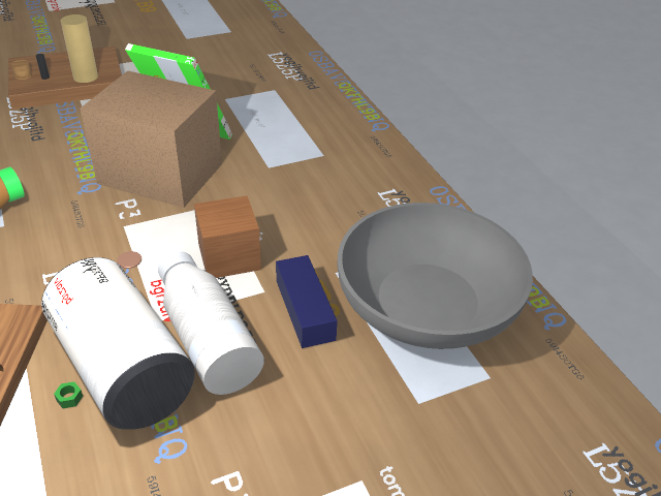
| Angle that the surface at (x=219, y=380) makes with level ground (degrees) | 90 deg |
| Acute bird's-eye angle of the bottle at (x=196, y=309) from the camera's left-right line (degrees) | 61 deg |
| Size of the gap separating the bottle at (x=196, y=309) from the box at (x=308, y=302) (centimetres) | 3.8 centimeters |
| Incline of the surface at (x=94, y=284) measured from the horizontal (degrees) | 2 deg |
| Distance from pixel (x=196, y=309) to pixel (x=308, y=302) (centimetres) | 8.9 centimeters |
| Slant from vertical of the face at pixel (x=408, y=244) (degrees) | 54 deg |
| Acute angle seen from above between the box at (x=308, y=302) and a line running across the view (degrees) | 72 deg |
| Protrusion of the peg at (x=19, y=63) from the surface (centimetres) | 1.6 centimeters |
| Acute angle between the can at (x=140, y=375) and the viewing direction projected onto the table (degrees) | 38 deg |
